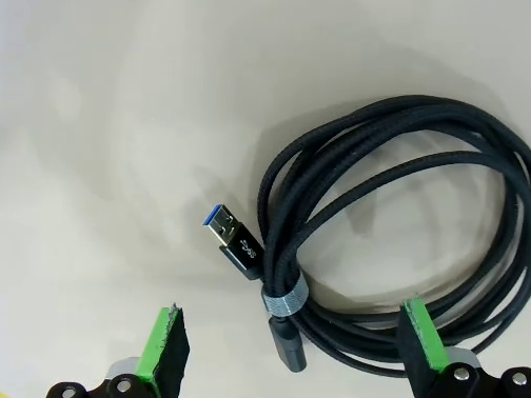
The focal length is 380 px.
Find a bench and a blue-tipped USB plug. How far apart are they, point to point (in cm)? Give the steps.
Bench: pixel (84, 116), depth ≈ 13.7 cm
Blue-tipped USB plug: pixel (228, 234), depth ≈ 14.6 cm
Gap in the image plane ≈ 7.7 cm
Depth gap = 14.6 − 13.7 = 0.9 cm
Distance = √(gap in the image plane² + depth gap²) = √(7.7² + 0.9²) = 7.8 cm
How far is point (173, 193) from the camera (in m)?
0.15
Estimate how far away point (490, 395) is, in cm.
9.0
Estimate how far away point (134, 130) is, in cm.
14.1
